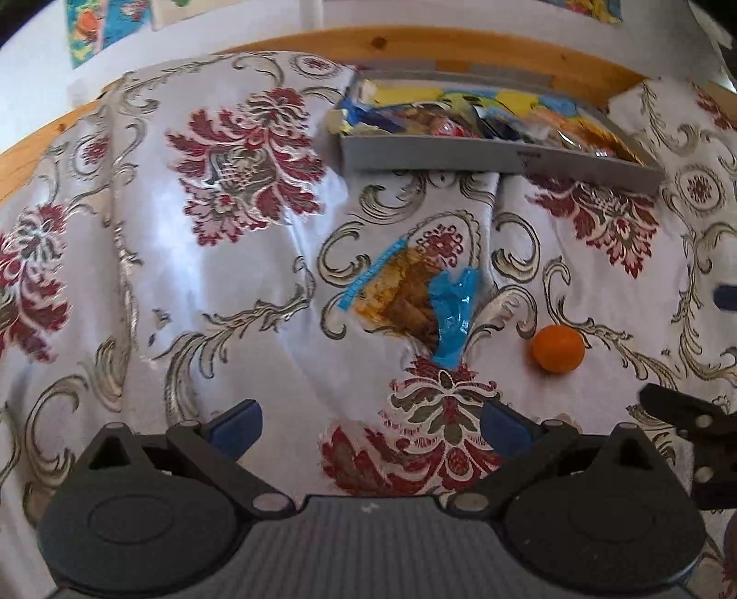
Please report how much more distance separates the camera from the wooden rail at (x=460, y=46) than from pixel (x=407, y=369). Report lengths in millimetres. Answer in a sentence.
Relative to the camera, the wooden rail at (x=460, y=46) is deeper than pixel (x=407, y=369) by 149 mm.
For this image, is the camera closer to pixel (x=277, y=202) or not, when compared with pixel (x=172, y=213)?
No
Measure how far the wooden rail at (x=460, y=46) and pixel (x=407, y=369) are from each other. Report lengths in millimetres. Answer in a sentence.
In the real scene, the wooden rail at (x=460, y=46) and pixel (x=407, y=369) are separated by 460 mm, point to point.
